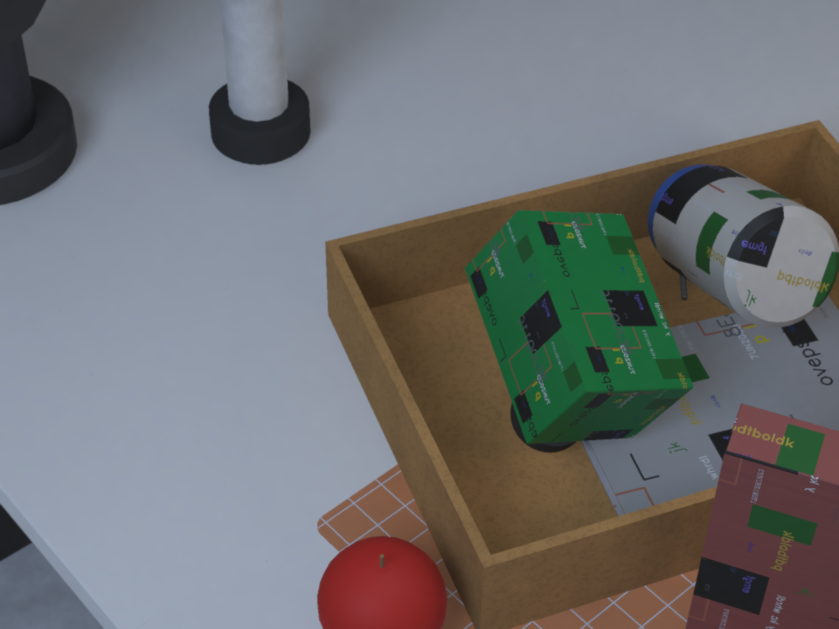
Tell me the distance between the camera and the spot at (697, 245).
a: 69.7 centimeters
b: 118.2 centimeters
c: 41.1 centimeters
d: 24.3 centimeters
b: 118.2 centimeters

Is the spot at (398, 151) more remote from the camera than the box located at (576, 327)?
a: Yes
b: No
a: Yes

Checking: how far is the jar located at (745, 244) from my camera right now?
a: 226.5 centimeters
b: 902.0 centimeters
c: 452.0 centimeters
d: 113.5 centimeters
d: 113.5 centimeters

How far from the camera would you say the spot at (653, 327) is?
a: 242.1 centimeters
b: 111.3 centimeters
c: 23.5 centimeters
d: 51.2 centimeters
b: 111.3 centimeters

